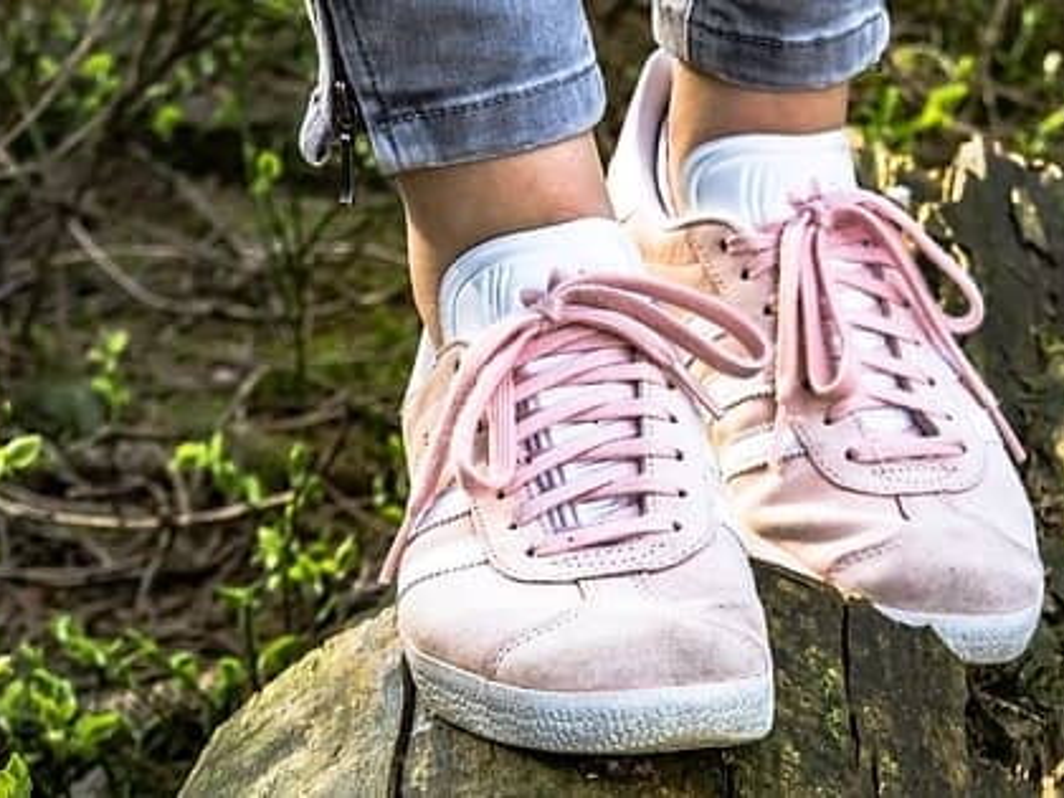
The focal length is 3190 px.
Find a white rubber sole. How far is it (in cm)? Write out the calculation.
Position in the image: (596, 713)
Edges: (419, 700), (771, 723)
Size in the image = √((771 − 419)² + (723 − 700)²) = 353 px
Real size ≈ 9.0 cm
Distance = focal length × real size / size in the image = 3190 × 9.0 / 353 = 81.3 cm
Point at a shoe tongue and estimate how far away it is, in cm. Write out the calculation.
Position in the image: (505, 297)
Edges: (520, 234), (583, 525)
Size in the image = √((583 − 520)² + (525 − 234)²) = 298 px
Real size ≈ 8.2 cm
Distance = focal length × real size / size in the image = 3190 × 8.2 / 298 = 87.8 cm
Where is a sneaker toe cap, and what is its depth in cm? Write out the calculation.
Position in the image: (632, 652)
Edges: (497, 657), (766, 647)
Size in the image = √((766 − 497)² + (657 − 647)²) = 269 px
Real size ≈ 6.9 cm
Distance = focal length × real size / size in the image = 3190 × 6.9 / 269 = 81.8 cm
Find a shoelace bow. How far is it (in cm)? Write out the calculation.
Position in the image: (599, 401)
Edges: (386, 563), (715, 300)
Size in the image = √((715 − 386)² + (563 − 300)²) = 421 px
Real size ≈ 11.5 cm
Distance = focal length × real size / size in the image = 3190 × 11.5 / 421 = 87.1 cm
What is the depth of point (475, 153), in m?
0.86
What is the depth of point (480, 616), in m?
0.84
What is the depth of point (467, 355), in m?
0.87
